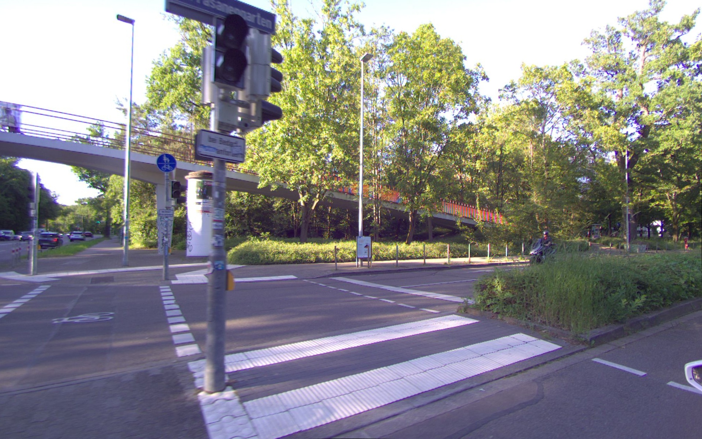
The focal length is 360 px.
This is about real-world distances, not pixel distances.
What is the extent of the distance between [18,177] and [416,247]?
9497 cm

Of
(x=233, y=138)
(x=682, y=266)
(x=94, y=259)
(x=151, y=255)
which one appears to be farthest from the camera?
(x=151, y=255)

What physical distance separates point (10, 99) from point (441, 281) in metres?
19.7

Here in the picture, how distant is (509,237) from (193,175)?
69.4 feet

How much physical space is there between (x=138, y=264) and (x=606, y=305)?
1524 cm

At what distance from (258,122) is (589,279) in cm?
530

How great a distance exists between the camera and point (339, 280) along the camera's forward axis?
11.3 m

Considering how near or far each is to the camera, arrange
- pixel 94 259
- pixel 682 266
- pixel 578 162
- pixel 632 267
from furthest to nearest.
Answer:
pixel 578 162 → pixel 94 259 → pixel 682 266 → pixel 632 267

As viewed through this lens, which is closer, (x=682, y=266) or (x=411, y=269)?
(x=682, y=266)

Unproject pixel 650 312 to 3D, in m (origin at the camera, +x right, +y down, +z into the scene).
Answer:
(4.87, 1.43, 5.90)

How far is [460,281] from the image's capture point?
1076 centimetres

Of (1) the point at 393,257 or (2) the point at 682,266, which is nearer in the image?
(2) the point at 682,266

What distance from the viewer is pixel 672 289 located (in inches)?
274

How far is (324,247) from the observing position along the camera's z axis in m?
17.4

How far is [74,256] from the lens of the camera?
53.5 feet

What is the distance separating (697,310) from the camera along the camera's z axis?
22.3 feet

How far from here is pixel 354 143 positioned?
17.9 m

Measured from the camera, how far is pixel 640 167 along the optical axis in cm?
4052

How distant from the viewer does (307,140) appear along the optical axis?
16335mm

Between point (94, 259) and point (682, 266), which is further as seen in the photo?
point (94, 259)

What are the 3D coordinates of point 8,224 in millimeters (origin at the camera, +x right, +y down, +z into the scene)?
(-76565, 470, 79927)

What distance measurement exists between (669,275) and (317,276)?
29.5 feet

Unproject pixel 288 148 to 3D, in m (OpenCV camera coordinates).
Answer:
(-3.04, -3.31, 16.82)
